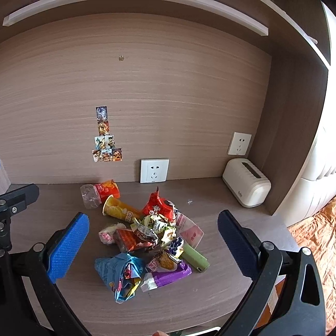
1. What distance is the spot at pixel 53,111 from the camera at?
31.3 cm
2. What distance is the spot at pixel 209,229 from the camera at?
38.8 cm
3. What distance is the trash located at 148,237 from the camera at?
26.4 cm
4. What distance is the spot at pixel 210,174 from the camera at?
57.0 cm
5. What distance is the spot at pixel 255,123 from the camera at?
49.3 cm
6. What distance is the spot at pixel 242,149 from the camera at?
53.6 cm
